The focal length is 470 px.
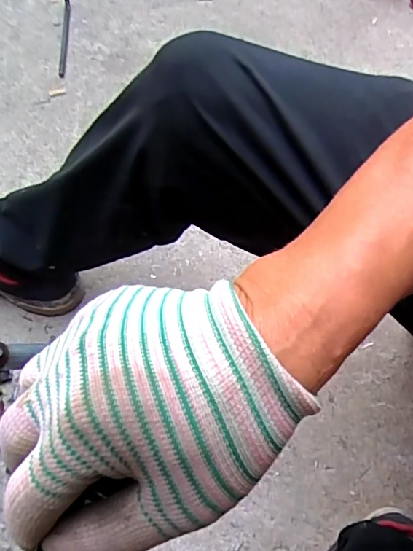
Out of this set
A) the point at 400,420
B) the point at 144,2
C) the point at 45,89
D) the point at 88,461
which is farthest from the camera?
the point at 144,2

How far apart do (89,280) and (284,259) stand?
0.587 metres

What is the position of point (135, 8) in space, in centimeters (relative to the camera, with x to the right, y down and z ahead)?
(-15.7, -59.6, 106.0)

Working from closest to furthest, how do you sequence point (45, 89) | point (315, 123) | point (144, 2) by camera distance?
point (315, 123) → point (45, 89) → point (144, 2)

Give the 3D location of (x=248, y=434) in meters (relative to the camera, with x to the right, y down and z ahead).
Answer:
(0.015, 0.058, 0.170)

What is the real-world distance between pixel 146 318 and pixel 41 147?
79.1 cm

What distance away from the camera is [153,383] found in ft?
0.555

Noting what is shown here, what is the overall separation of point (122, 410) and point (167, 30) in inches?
41.42

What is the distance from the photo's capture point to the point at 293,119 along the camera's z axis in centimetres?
36.1

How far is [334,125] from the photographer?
360 millimetres

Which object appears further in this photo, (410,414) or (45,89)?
(45,89)

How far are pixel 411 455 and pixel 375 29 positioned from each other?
33.59 inches

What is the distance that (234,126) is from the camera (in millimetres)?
370

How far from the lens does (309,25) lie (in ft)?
3.394

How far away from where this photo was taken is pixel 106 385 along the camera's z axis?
0.168 m

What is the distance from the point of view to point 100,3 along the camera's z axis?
1066mm

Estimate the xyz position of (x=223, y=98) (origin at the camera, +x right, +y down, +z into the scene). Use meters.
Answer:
(0.013, -0.137, 0.364)

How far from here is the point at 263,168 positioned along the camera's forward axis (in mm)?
376

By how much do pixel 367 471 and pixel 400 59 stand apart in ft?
2.668

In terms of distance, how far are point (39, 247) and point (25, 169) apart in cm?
34.2

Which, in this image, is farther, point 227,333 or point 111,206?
point 111,206

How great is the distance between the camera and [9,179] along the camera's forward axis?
86.1 cm

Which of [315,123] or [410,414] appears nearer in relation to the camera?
[315,123]
